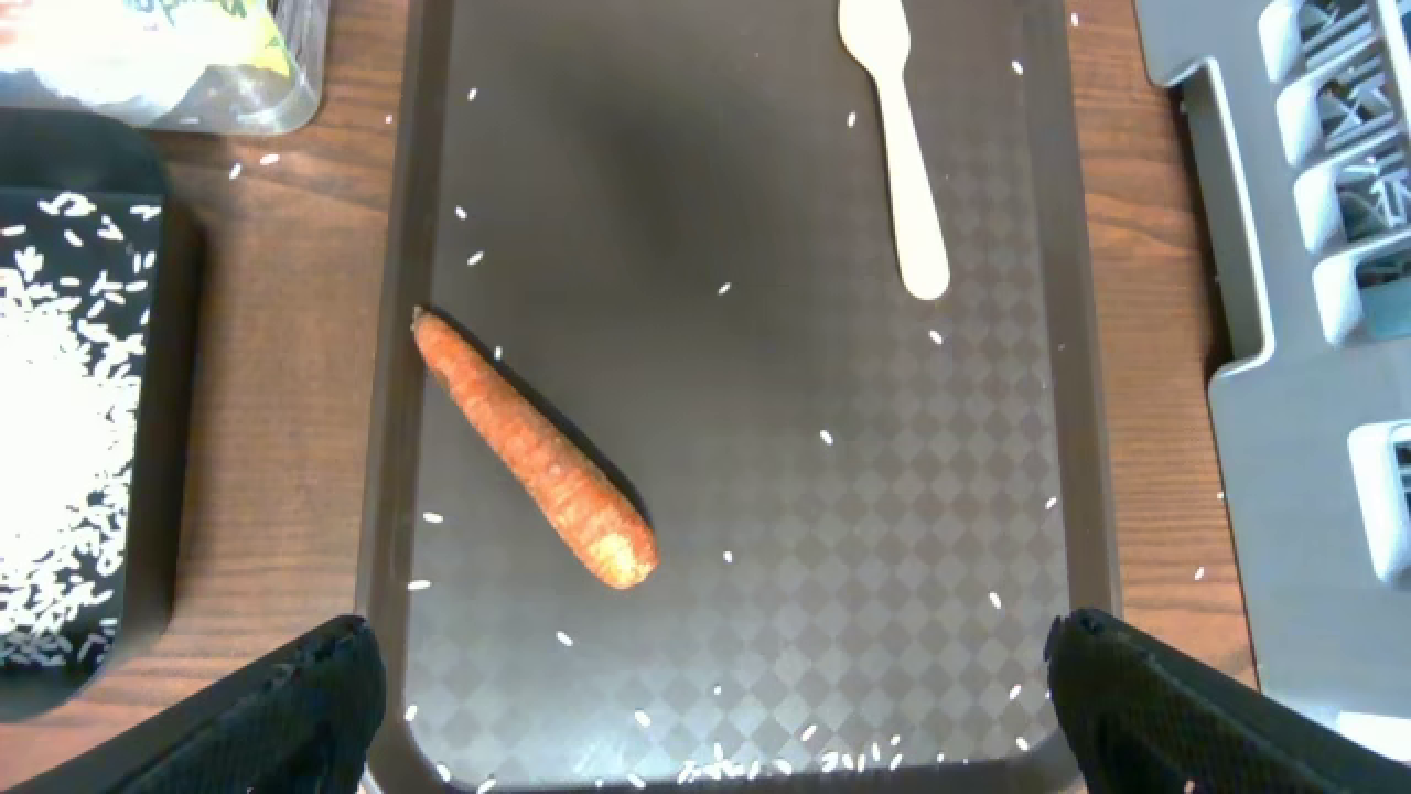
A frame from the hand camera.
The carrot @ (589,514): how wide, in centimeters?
The carrot @ (589,514): about 2.2cm.
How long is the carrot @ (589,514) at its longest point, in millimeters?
Around 133mm long.
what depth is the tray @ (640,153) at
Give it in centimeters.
It's about 30.7cm away.
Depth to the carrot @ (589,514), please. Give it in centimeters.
It's 24.9cm away.
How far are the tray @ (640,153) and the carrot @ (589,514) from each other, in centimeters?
~15.7cm
